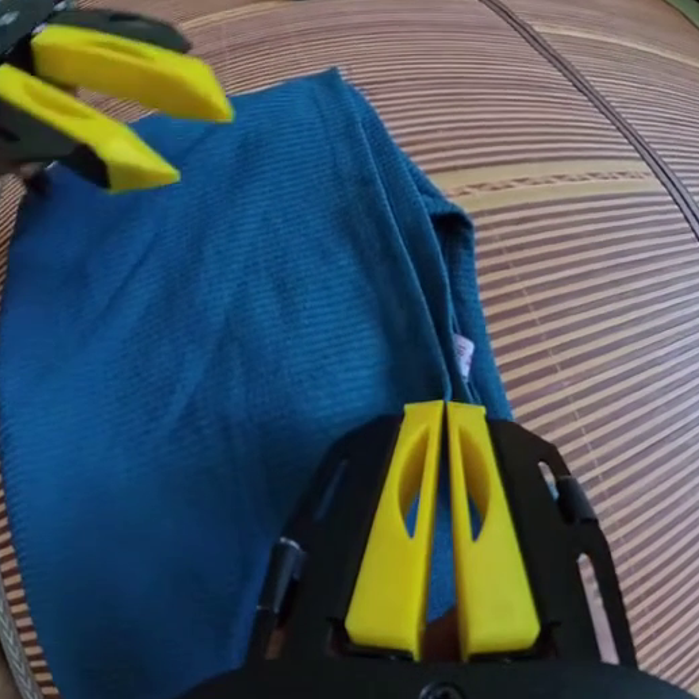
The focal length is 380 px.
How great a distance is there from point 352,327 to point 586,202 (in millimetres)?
372

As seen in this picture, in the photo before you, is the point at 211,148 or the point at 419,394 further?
the point at 211,148

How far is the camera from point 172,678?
0.908 ft

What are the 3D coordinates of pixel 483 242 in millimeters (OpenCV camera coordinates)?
(148, -127, 412)

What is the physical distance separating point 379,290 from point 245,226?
16.5 centimetres

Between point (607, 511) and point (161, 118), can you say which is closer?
point (607, 511)

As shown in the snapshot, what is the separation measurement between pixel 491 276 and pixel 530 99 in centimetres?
39.2

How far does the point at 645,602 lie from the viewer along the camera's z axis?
25.9 centimetres

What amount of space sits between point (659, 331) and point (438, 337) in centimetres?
29.7

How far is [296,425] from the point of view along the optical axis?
34.2 cm

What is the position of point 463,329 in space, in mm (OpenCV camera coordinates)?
(109, -22, 358)

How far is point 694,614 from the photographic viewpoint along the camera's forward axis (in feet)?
0.793

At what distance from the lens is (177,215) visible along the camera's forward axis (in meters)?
0.431

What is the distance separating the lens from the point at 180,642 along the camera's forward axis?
290 mm

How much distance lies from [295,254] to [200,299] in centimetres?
10.7

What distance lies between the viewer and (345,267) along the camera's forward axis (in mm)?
388

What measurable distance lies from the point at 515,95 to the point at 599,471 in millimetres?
598

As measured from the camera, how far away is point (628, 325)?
0.371 metres

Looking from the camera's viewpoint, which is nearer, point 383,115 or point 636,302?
point 636,302

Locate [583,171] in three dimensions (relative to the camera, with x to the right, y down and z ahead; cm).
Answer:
(32.4, -27.9, 45.9)

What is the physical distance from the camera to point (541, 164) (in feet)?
1.515
